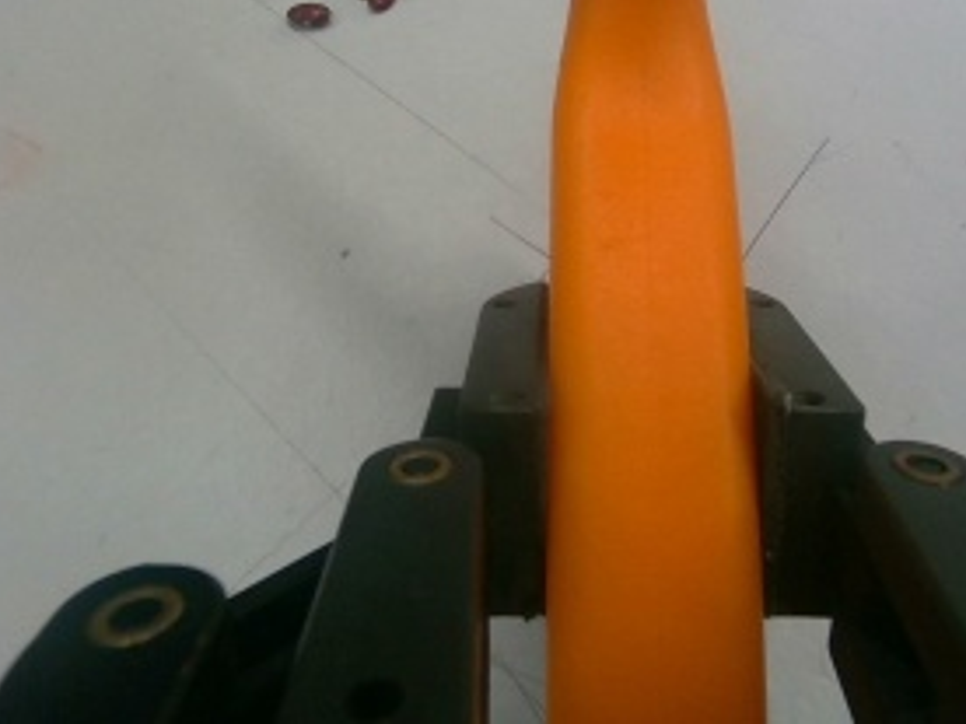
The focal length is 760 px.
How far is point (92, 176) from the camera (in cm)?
22.9
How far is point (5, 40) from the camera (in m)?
0.258
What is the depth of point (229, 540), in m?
0.176
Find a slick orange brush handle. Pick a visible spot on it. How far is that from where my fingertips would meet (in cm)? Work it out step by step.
Where the fingertips would meet: pixel (619, 348), depth ~ 11.2 cm
Slick orange brush handle: pixel (656, 543), depth ~ 7.5 cm
Ahead = object depth - fingertip depth = 7.5 - 11.2 = -3.7 cm
Right of the fingertips ~ 0.1 cm
Down from the fingertips ~ 1.7 cm
Straight-line distance = sqrt(ahead**2 + right**2 + down**2) = sqrt((-3.7)**2 + 0.1**2 + 1.7**2) = 4.1 cm
